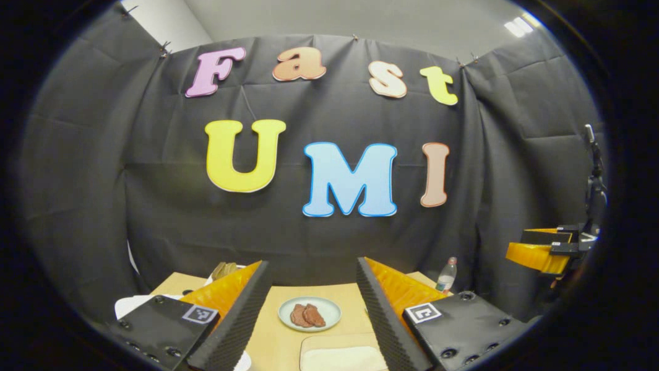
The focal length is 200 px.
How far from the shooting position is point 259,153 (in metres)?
0.74

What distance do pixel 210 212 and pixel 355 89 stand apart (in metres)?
0.89

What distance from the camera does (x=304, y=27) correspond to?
1.63 m

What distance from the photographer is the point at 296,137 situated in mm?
767

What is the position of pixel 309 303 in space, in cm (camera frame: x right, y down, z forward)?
(-6.1, 51.2, 62.7)

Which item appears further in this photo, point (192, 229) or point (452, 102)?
point (452, 102)

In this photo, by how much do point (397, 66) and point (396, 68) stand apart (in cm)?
2.3

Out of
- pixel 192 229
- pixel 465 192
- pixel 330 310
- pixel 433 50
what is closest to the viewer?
pixel 330 310

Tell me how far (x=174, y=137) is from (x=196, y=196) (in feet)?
1.12

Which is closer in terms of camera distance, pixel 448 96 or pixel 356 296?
pixel 356 296

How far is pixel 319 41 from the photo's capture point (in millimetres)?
795

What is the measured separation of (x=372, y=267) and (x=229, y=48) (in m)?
1.23

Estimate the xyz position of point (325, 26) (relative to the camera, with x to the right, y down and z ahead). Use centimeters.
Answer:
(1.8, -210.9, 161.6)

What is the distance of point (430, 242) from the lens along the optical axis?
33.22 inches

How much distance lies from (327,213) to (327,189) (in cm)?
10.9

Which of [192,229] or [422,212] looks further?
[422,212]

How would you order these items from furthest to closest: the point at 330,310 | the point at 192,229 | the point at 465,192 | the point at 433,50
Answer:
the point at 433,50 → the point at 465,192 → the point at 192,229 → the point at 330,310

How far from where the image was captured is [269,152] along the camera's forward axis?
0.75 meters

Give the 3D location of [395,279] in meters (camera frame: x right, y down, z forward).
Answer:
(0.044, 0.068, 0.109)

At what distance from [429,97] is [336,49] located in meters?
0.57

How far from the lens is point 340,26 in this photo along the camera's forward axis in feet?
5.27

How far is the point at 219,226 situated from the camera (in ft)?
2.35

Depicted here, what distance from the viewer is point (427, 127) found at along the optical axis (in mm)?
838
